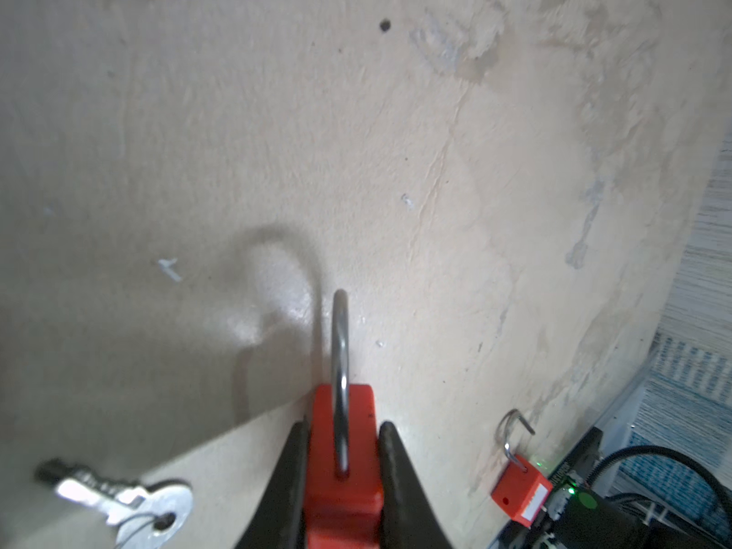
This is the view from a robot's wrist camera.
<question>In a mirrored copy of the camera image, which side of the loose key at (136, 499) would the white label at (536, 500) appear on: left or right?</question>
<answer>Left</answer>
<question>If the little red padlock at (341, 456) and the loose key at (136, 499) swapped places, on which side of the loose key at (136, 499) would the little red padlock at (341, 456) then be in the image, left or right?</question>
<answer>Left</answer>
<question>If this photo were flipped vertically, which side of the little red padlock at (341, 456) would the white label at (536, 500) appear on, right or left?</question>
<answer>Right</answer>
<question>If a torch held at the camera lights two identical objects, which ends up lit more strongly, the white label at (536, 500) or the loose key at (136, 499)?</question>
<answer>The loose key</answer>
<question>With equal real widths, which would appear narrower in the image: the loose key at (136, 499) or the white label at (536, 500)?</question>
<answer>The white label</answer>
